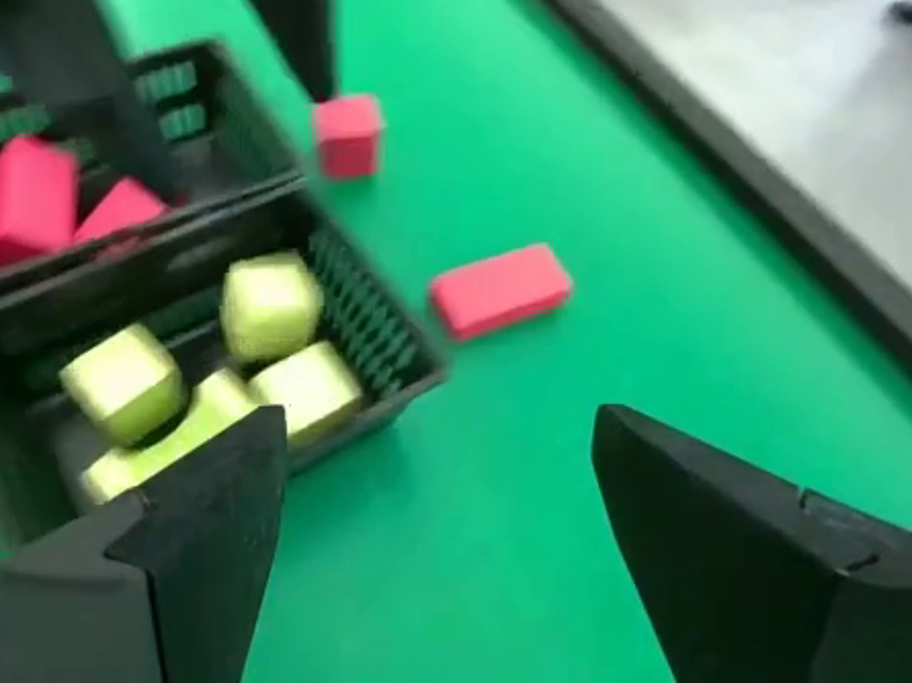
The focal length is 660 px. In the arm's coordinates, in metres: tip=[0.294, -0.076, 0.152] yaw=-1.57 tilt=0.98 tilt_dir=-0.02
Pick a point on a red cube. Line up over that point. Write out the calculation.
Red cube: pixel (347, 130)
Where the gripper would land: (394, 624)
Error right in the picture ≈ -0.025 m
Error up in the picture ≈ 0.227 m
Picture right, in the arm's axes = (cos(yaw), sin(yaw)) = (cos(-1.57), sin(-1.57)) = (0.001, -1.000)
Picture up, in the arm's axes = (-sin(yaw), cos(yaw)) = (1.000, 0.001)
Move = error right × picture right + error up × picture up = -0.025 × (0.001, -1.000) + 0.227 × (1.000, 0.001) = (0.227, 0.025) m
Target = tip + move = (0.294, -0.076) + (0.227, 0.025) = (0.521, -0.051) m
Distance to move = √(0.227² + 0.025²) = 0.228 m
Lined up to begin with (within 0.02 m)? 0.228 ≥ 0.02, so no
